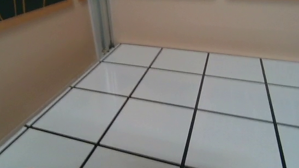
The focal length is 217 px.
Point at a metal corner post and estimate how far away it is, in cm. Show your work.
Location: (101, 8)
Edges: (90, 14), (110, 12)
Span in pixels = √((110 - 90)² + (14 - 12)²) = 20 px
Actual span ≈ 4.7 cm
Distance from the camera = focal length × actual span / span in pixels = 217 × 4.7 / 20 = 51.0 cm
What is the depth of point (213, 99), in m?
0.32
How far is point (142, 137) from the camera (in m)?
0.26
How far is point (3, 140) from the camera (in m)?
0.26
